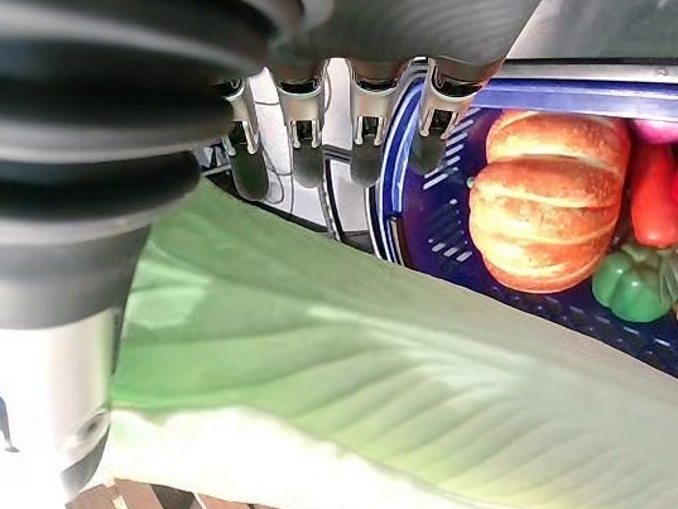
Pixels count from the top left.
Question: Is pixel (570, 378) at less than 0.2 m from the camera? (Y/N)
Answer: Y.

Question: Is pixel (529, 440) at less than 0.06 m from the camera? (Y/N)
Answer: N.

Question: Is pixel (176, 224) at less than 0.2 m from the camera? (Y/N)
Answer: Y.

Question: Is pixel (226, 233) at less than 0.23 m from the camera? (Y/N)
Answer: Y.

